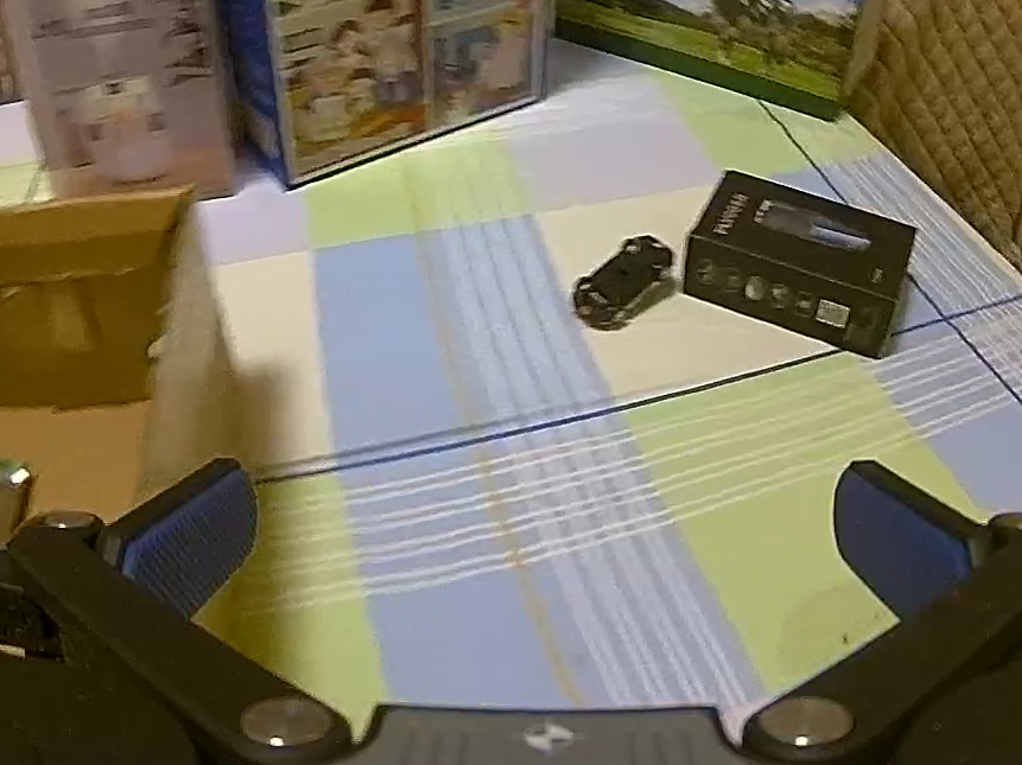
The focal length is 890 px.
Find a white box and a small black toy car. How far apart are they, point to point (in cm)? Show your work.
White box: at (120, 52), depth ≈ 50.1 cm
Small black toy car: at (626, 280), depth ≈ 51.2 cm
Offset across the image ≈ 34.6 cm
Depth offset = 51.2 − 50.1 = 1.1 cm
Straight-line distance = √(offset across the image² + depth offset²) = √(34.6² + 1.1²) = 34.6 cm
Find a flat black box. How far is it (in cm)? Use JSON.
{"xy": [799, 261], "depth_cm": 48.7}
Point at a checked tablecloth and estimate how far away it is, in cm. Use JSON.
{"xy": [451, 357], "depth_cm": 48.2}
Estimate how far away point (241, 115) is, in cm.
60.9
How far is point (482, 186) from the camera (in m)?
0.613
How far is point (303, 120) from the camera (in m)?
0.574
